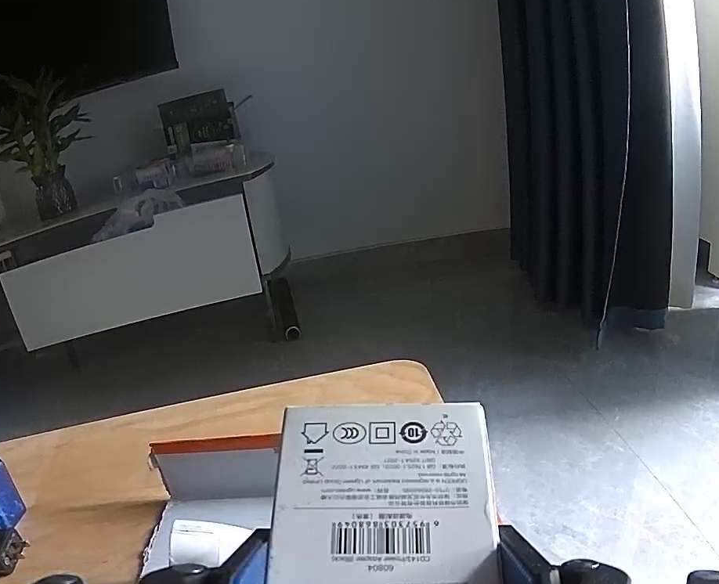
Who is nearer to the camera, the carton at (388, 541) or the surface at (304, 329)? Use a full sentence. For the carton at (388, 541) versus the surface at (304, 329), closer to the camera is the carton at (388, 541).
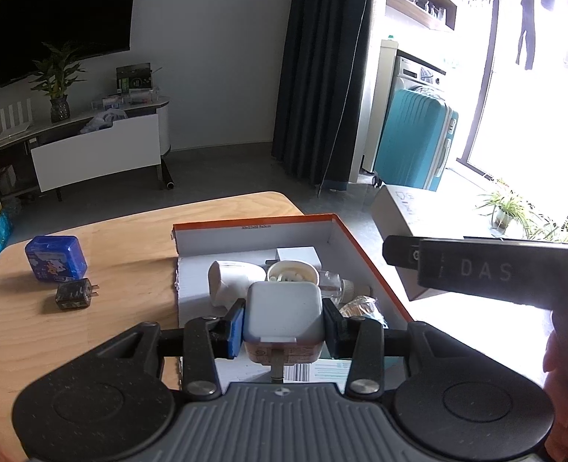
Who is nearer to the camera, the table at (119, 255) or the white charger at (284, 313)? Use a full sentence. For the table at (119, 255) versus the white charger at (284, 313), closer to the camera is the white charger.
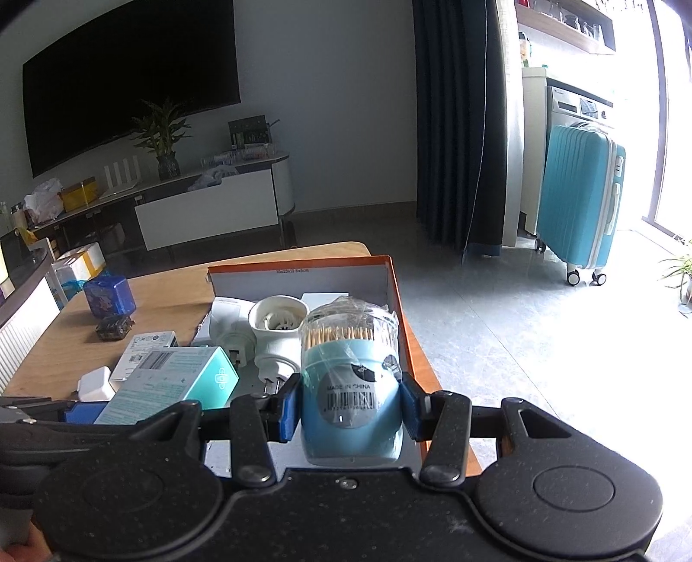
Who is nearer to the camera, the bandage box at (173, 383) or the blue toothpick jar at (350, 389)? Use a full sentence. For the bandage box at (173, 383) versus the blue toothpick jar at (350, 389), closer to the camera is the blue toothpick jar.
